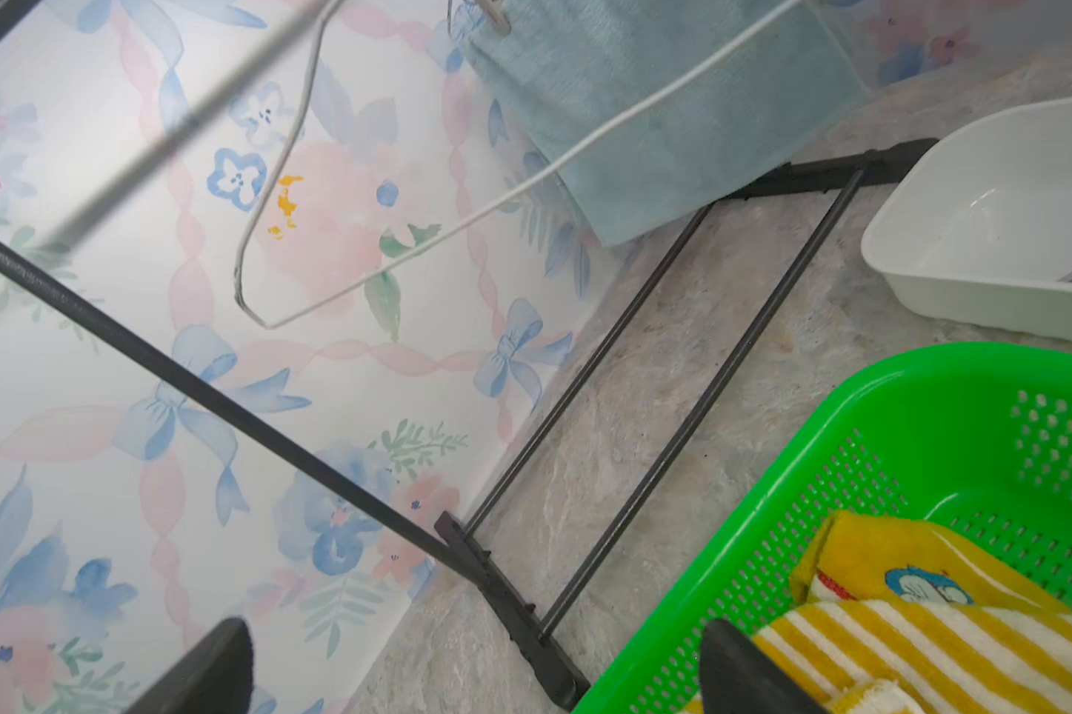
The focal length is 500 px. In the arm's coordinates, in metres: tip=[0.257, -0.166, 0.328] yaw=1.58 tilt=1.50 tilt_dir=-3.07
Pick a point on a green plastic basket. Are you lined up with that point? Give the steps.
Green plastic basket: at (1041, 450)
Going straight down, the gripper lands: below the image
Gap right in the image ~ 0.163 m
Gap up in the image ~ 0.148 m
Image right, in the arm's axes = (cos(yaw), sin(yaw)) = (cos(1.58), sin(1.58)) = (-0.009, 1.000)
Image up, in the arm's axes = (-sin(yaw), cos(yaw)) = (-1.000, -0.009)
Move = gap right * image right + gap up * image up = 0.163 * (-0.009, 1.000) + 0.148 * (-1.000, -0.009) = (-0.149, 0.162) m
Target = tip + move = (0.257, -0.166) + (-0.149, 0.162) = (0.108, -0.004) m
Length of the move = sqrt((-0.149)**2 + 0.162**2) = 0.220 m
Lined up (within 0.02 m)? 0.220 >= 0.02, so no
